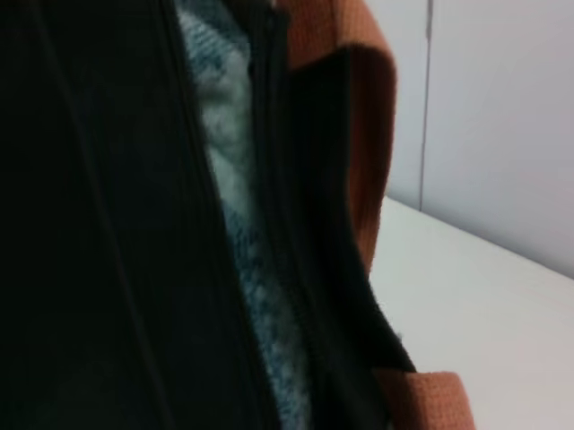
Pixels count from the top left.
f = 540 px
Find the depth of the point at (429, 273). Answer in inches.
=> 17.9
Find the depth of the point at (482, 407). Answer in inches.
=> 12.6
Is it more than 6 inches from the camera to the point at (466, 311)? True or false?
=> true
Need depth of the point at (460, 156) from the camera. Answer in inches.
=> 20.7
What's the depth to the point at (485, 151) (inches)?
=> 19.8
